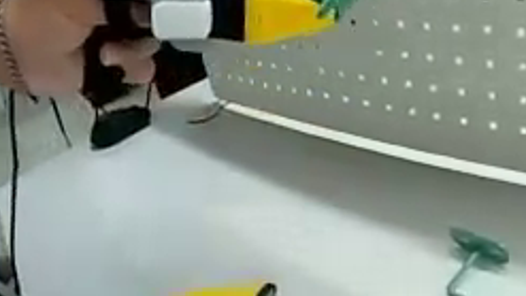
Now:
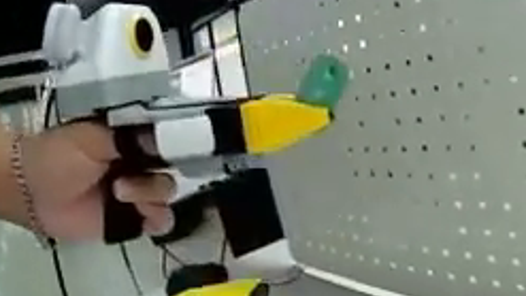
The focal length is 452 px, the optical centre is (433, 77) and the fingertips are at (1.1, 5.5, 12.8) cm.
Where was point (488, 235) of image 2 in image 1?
[409, 86]
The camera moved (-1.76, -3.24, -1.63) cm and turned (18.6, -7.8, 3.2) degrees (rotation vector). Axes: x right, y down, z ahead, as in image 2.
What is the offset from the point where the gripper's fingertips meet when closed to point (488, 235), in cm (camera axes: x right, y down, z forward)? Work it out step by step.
In image 1: (409, 86)
Lens distortion: too large to triangulate
Depth by eye ≈ 37.2 cm
Right of the camera ≈ 4.8 cm
Down from the camera ≈ 13.7 cm
From the fingertips = (right, down, depth) - fingertips = (4.8, 13.7, 37.2) - (1.1, 5.5, 12.8) = (3.7, 8.2, 24.4) cm
Is that point where the fingertips would close? no
